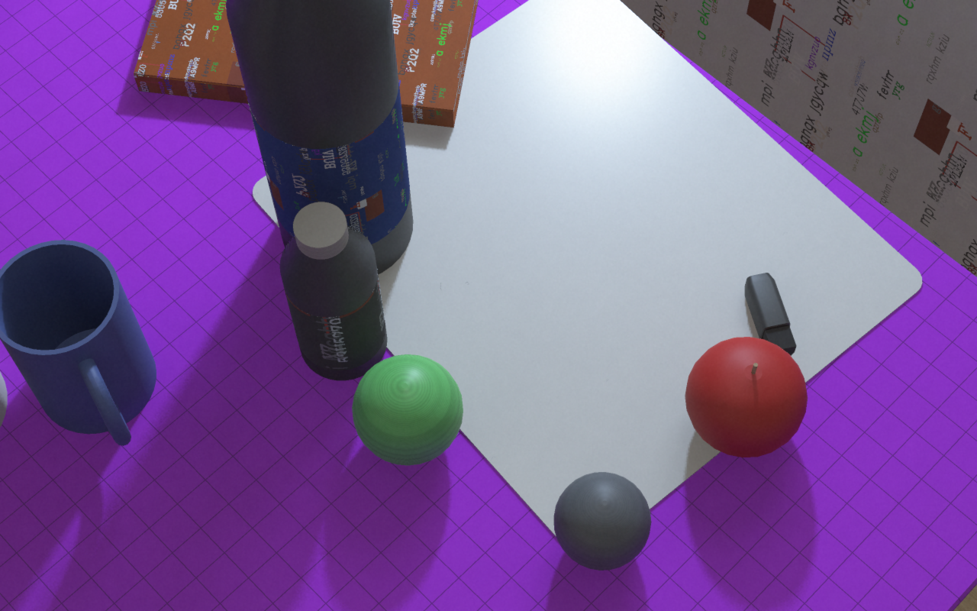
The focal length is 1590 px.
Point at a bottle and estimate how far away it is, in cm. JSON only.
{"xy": [333, 294], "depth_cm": 91.5}
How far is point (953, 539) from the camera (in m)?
0.95
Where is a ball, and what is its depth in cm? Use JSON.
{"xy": [602, 521], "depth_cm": 90.1}
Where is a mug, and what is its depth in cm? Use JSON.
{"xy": [62, 314], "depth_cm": 99.6}
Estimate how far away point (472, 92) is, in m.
1.11
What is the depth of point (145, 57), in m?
1.10
